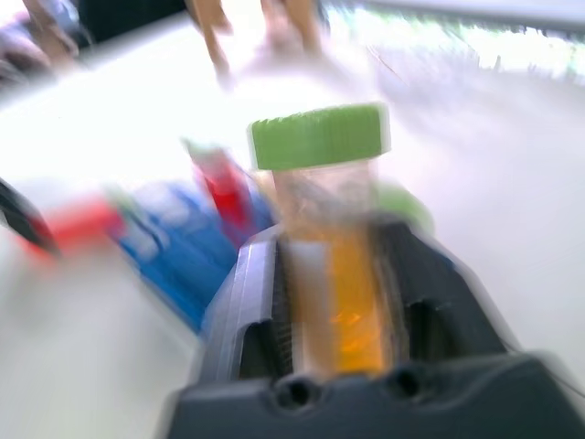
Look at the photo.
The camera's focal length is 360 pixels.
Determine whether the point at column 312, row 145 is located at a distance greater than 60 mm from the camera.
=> yep
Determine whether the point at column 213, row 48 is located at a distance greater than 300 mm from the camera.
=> yep
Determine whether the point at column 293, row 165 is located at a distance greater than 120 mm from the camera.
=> nope
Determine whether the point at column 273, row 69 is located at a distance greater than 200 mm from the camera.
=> yep
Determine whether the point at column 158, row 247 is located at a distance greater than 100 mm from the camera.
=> yep
